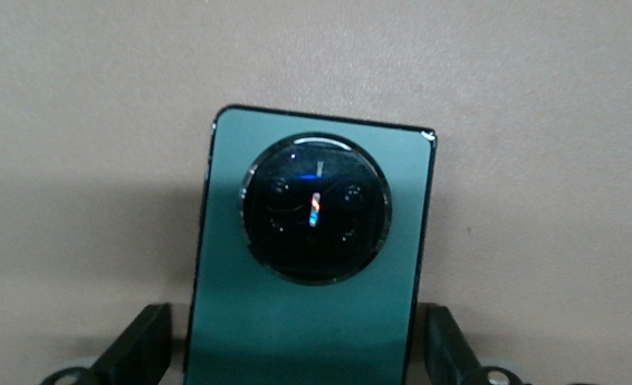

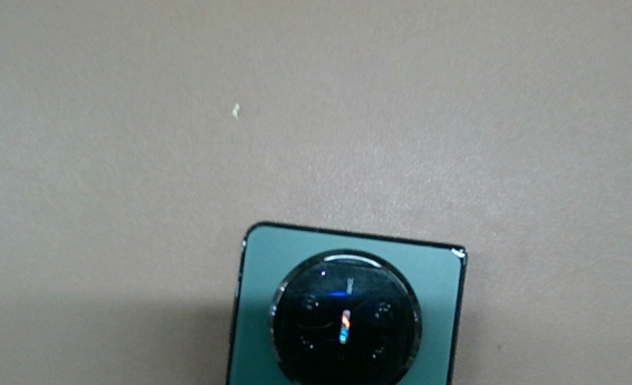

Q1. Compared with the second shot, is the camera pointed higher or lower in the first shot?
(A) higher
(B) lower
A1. B

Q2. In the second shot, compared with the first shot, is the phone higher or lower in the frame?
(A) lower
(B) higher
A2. A

